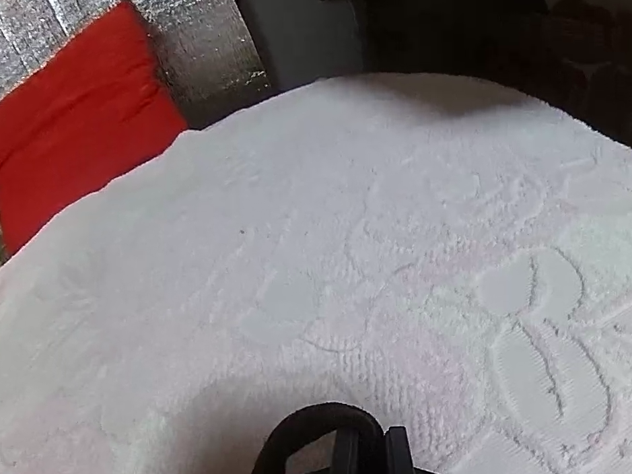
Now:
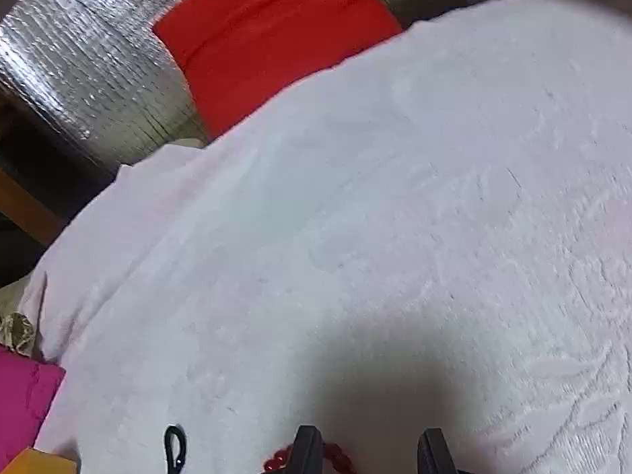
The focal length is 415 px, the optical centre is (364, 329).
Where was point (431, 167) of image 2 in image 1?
[94, 347]
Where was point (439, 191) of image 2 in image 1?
[89, 383]
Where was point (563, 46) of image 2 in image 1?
[296, 154]
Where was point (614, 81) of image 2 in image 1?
[329, 200]
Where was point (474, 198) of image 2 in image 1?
[109, 398]
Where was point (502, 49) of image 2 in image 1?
[234, 166]
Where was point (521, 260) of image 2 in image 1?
out of view
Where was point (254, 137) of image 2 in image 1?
[19, 274]
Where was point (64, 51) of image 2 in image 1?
out of view
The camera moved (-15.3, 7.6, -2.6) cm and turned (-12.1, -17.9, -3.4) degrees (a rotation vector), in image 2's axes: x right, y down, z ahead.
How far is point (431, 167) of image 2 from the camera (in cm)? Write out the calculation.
Match in image 1: (94, 347)
Lens distortion: too large to triangulate
Estimated depth ≈ 30.6 cm
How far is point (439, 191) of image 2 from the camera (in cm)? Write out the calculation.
Match in image 1: (89, 383)
Lens distortion: too large to triangulate
Estimated depth ≈ 28.9 cm
